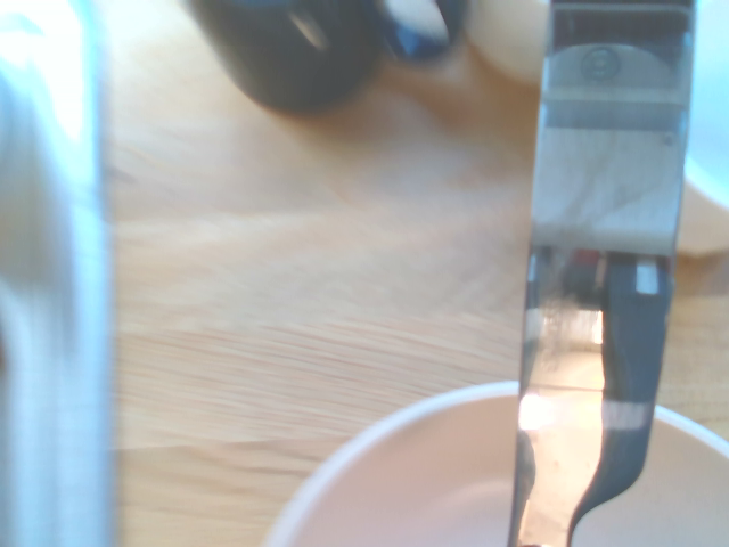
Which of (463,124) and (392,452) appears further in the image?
(463,124)

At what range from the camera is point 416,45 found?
29.0 centimetres

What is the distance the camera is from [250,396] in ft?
1.001

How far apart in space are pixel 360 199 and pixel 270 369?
86mm

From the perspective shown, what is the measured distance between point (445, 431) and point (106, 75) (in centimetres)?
22.9

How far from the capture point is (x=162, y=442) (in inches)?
11.95

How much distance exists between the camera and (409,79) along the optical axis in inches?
12.68

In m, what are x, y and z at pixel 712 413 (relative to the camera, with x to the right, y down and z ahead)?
(0.146, 0.062, 0.294)

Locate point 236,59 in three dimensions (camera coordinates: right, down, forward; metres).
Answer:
(-0.053, -0.085, 0.286)

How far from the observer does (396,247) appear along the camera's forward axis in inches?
12.20

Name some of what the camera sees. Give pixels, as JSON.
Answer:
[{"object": "knife", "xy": [604, 286]}]

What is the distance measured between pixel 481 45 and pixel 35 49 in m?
0.210

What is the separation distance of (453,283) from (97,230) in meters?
0.164

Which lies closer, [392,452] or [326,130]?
[392,452]

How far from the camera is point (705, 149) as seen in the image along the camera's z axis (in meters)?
0.307

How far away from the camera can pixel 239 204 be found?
0.317m

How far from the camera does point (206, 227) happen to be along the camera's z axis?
0.316 m
